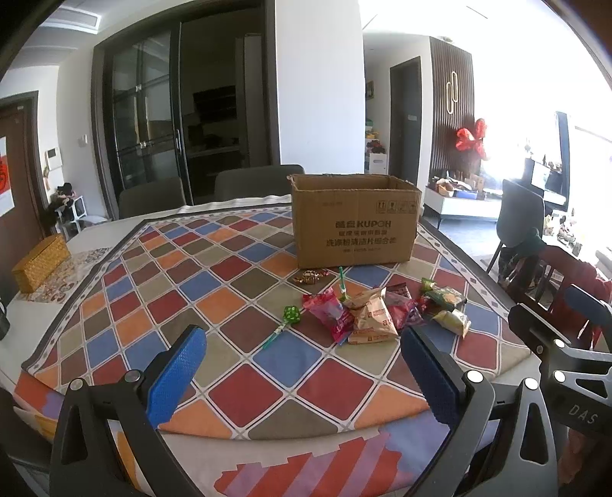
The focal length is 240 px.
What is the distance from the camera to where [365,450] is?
0.17 metres

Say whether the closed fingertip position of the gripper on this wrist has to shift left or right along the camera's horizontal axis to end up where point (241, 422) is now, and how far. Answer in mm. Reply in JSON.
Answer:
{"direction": "left", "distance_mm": 64}

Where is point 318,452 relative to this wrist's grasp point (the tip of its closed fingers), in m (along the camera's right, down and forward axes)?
(0.015, 0.151, 0.041)

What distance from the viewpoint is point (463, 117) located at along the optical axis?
1.92 m

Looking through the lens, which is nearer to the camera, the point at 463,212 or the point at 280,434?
the point at 280,434

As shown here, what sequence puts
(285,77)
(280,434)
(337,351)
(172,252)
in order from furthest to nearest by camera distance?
(285,77), (172,252), (337,351), (280,434)

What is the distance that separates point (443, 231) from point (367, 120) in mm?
2714

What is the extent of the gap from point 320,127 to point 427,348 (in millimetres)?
1608

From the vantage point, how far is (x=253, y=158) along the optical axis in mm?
1642

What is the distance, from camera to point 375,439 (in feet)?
0.58

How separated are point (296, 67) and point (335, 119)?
0.46 m

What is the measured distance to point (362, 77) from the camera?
47.69 inches

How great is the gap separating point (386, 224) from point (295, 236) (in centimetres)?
16.1

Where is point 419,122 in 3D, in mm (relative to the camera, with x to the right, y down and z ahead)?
(1580, -1869, 2515)

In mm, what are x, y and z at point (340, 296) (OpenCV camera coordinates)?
(60, 58, 375)

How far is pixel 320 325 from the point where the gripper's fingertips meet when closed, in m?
0.20

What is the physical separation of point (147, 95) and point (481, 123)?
11.296 ft

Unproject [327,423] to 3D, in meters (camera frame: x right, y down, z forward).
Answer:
(0.025, 0.165, 0.197)

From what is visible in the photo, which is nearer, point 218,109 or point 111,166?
point 111,166

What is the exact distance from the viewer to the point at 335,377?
0.25 metres

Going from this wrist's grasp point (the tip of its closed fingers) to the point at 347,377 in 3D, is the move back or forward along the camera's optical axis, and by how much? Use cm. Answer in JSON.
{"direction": "forward", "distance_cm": 11.8}

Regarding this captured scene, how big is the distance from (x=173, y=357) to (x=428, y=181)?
294.5 cm

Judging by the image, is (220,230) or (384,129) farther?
(384,129)

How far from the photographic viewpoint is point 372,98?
3.39 metres

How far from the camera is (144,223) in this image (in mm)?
730

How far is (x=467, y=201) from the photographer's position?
6.880 feet

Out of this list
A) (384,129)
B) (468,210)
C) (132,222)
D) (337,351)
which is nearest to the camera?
(337,351)
